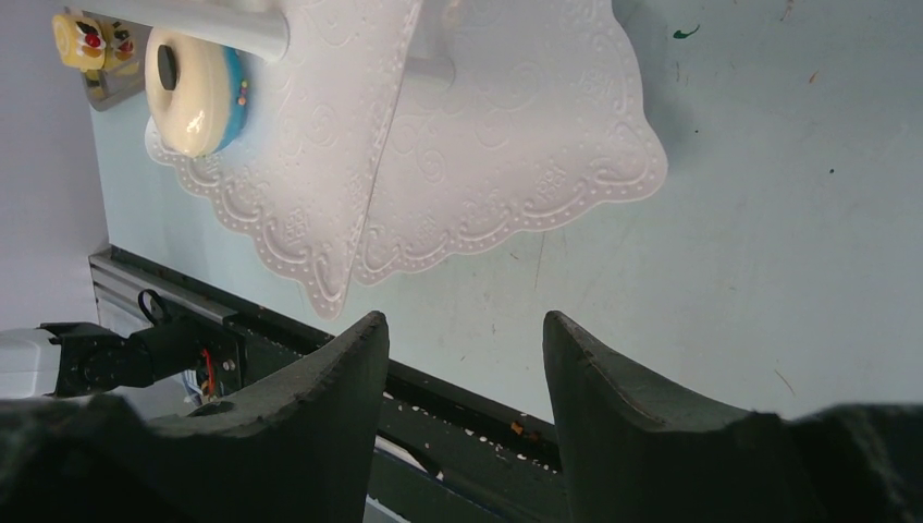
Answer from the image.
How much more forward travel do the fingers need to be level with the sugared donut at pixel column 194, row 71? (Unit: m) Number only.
0.121
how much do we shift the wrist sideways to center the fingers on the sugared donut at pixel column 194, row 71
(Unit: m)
left: 0.123
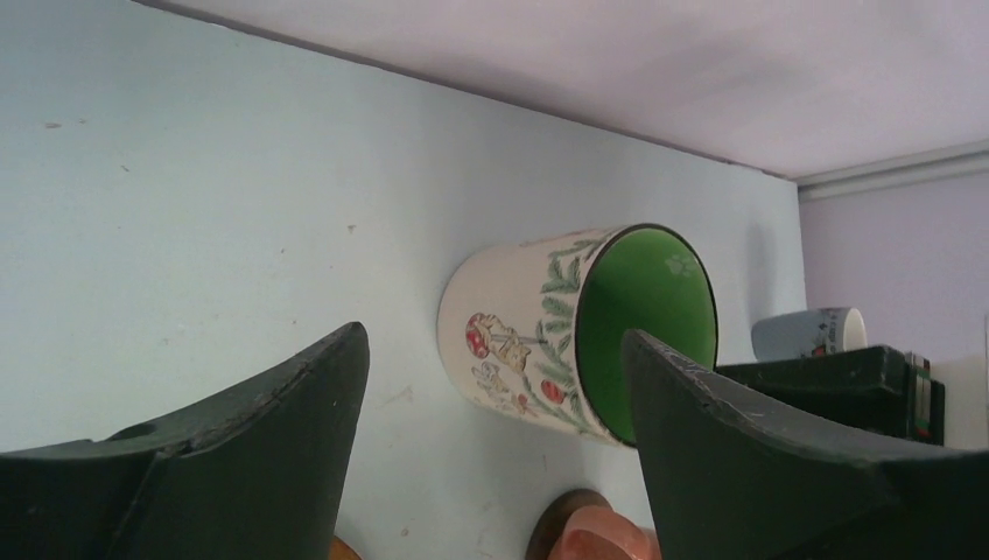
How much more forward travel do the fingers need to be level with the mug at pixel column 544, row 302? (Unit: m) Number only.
0.047
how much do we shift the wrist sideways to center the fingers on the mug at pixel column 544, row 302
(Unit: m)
right: 0.022
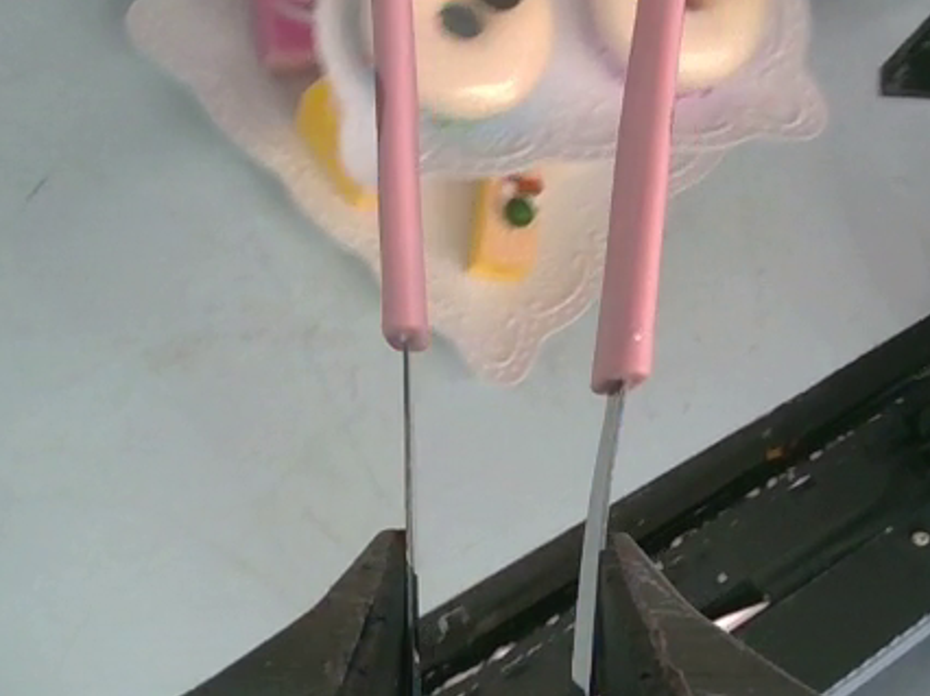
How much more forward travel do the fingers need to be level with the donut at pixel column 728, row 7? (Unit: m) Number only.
0.263
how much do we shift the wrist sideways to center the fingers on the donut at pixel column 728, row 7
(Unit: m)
right: 0.079
